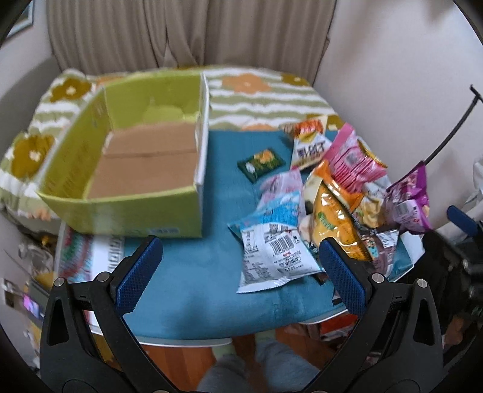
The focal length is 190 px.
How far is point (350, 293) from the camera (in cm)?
6.7
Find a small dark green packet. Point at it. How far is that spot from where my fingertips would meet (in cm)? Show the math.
Where the fingertips would meet: pixel (240, 233), depth ~ 13.1 cm
Small dark green packet: pixel (261, 162), depth ~ 36.0 cm
Forward = object depth - fingertip depth = 36.0 - 13.1 = 22.9 cm
Right of the fingertips ~ 4.1 cm
Down from the fingertips ~ -7.9 cm
Total distance = sqrt(forward**2 + right**2 + down**2) = sqrt(22.9**2 + 4.1**2 + (-7.9)**2) = 24.6 cm
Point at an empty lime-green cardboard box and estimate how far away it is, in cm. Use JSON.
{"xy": [127, 169], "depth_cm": 31.4}
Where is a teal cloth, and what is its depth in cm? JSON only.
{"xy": [196, 272], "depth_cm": 23.5}
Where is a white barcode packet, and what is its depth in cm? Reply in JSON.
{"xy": [272, 257], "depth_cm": 18.9}
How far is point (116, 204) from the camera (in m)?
0.161
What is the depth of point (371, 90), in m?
0.743
